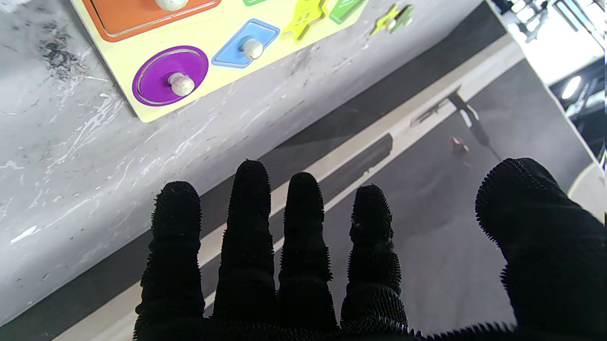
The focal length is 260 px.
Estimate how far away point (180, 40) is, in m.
0.140
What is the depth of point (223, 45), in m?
0.165
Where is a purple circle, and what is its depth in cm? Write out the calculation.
Location: (184, 59)
Edges: (138, 100), (202, 51)
Apparent span = sqrt((202 - 138)^2 + (100 - 51)^2) = 81 px
True span ≈ 4.9 cm
Depth = focal length * true span / apparent span = 260 * 4.9 / 81 = 15.7 cm
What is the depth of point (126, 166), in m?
0.224
